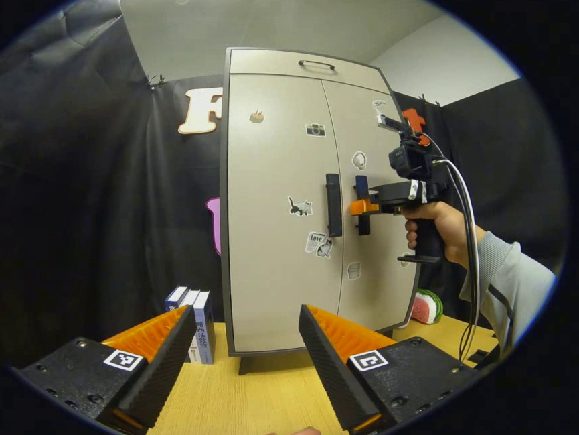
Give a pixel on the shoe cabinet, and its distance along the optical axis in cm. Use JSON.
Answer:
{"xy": [312, 204], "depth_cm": 45.5}

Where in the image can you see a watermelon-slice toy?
(427, 306)

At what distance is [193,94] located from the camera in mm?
795

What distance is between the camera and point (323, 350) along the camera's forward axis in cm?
9.4

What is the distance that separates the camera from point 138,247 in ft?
2.23

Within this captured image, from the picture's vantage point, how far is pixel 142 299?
0.66 meters

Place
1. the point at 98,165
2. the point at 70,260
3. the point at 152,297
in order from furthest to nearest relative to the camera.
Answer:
the point at 152,297, the point at 98,165, the point at 70,260

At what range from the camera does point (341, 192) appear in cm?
47.2

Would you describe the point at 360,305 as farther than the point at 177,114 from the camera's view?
No

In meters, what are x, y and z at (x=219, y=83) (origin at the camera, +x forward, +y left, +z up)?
(0.837, 0.315, 0.769)

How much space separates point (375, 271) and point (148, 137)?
3.420 ft

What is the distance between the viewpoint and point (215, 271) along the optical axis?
835 millimetres

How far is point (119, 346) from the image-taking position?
0.06m

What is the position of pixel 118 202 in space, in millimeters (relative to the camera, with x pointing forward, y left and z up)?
(567, 584, 57)

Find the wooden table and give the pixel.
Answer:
(249, 399)

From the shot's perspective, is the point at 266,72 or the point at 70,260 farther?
the point at 266,72

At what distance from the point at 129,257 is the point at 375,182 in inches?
33.46

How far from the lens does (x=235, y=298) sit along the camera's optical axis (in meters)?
0.41

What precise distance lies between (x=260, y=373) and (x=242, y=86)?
903 mm

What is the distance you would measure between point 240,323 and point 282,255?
0.666ft
